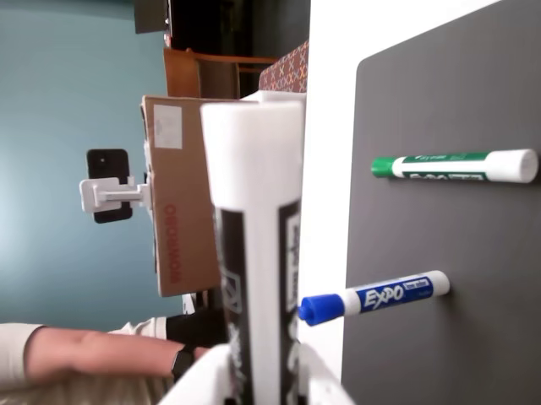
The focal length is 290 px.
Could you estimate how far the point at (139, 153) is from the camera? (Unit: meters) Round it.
2.57 meters from the camera.
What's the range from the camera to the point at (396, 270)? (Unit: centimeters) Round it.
The camera is 26 centimeters from the point at (396, 270).
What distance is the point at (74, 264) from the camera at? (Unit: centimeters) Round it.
Estimated at 253 centimeters.
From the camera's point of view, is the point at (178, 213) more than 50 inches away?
no
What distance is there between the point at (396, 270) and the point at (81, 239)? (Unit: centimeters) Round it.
About 284 centimeters.
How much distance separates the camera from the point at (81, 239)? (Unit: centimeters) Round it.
252 centimeters or so.
